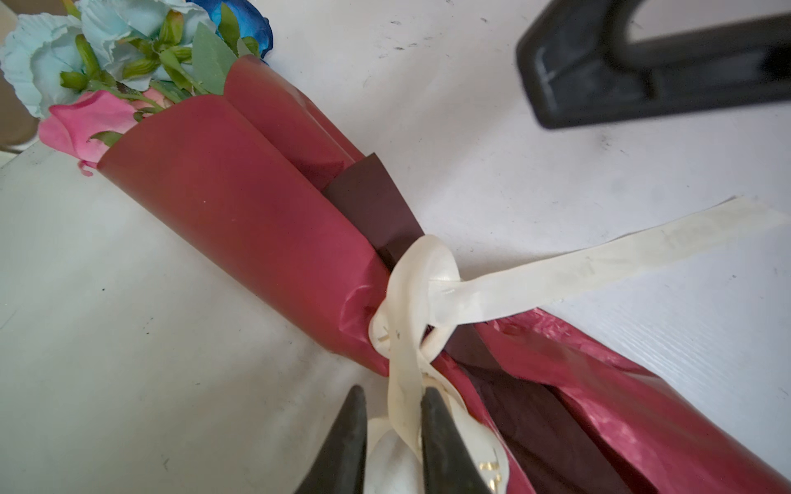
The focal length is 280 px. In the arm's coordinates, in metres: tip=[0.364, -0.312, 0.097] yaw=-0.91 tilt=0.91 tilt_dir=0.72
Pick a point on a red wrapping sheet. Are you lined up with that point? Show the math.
Red wrapping sheet: pixel (229, 163)
Going straight down, the gripper lands at: (401, 396)
Gap right in the picture ≈ -0.079 m
Gap up in the picture ≈ 0.100 m
Picture right, in the arm's axes = (cos(yaw), sin(yaw)) = (cos(-0.91), sin(-0.91)) = (0.614, -0.790)
Picture up, in the arm's axes = (-sin(yaw), cos(yaw)) = (0.790, 0.614)
Move = gap right * picture right + gap up * picture up = -0.079 * (0.614, -0.790) + 0.100 * (0.790, 0.614) = (0.030, 0.124) m
Goal = tip + move = (0.364, -0.312) + (0.030, 0.124) = (0.394, -0.188) m
Length of the move = sqrt(0.030^2 + 0.124^2) = 0.128 m
Lined up (within 0.02 m)? 0.128 >= 0.02, so no
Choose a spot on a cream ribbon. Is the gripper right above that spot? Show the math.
Cream ribbon: pixel (548, 275)
Going straight down, the gripper lands at: (401, 396)
Gap right in the picture ≈ 0.101 m
Gap up in the picture ≈ 0.067 m
Picture right, in the arm's axes = (cos(yaw), sin(yaw)) = (cos(-0.91), sin(-0.91)) = (0.614, -0.790)
Picture up, in the arm's axes = (-sin(yaw), cos(yaw)) = (0.790, 0.614)
Move = gap right * picture right + gap up * picture up = 0.101 * (0.614, -0.790) + 0.067 * (0.790, 0.614) = (0.115, -0.039) m
Goal = tip + move = (0.364, -0.312) + (0.115, -0.039) = (0.479, -0.351) m
Length of the move = sqrt(0.115^2 + (-0.039)^2) = 0.121 m
Lined up (within 0.02 m)? 0.121 >= 0.02, so no
